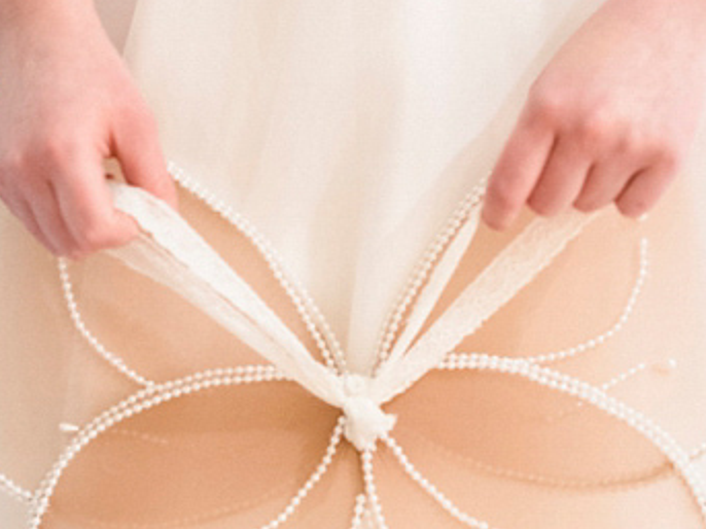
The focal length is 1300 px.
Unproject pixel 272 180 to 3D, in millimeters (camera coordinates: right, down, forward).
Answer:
(-40, -42, 662)

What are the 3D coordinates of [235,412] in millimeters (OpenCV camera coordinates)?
(-56, 72, 626)

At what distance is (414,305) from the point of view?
0.62m

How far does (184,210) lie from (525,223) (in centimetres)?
17

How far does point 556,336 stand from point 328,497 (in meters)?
0.14

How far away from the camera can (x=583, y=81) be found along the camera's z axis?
0.58 m

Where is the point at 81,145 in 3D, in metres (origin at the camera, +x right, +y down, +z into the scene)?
(-0.12, -0.05, 0.57)

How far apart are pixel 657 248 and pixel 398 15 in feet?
0.57

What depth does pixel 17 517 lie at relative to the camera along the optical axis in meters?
0.70

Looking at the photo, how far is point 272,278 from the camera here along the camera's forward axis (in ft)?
2.07

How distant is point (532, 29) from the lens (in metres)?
0.67

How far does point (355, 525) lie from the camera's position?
61 centimetres

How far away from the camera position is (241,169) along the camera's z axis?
2.22 feet

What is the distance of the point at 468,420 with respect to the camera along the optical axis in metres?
0.62

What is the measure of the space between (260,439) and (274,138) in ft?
0.50

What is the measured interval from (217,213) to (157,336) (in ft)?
0.22

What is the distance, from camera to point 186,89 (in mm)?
679

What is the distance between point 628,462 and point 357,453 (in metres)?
0.13
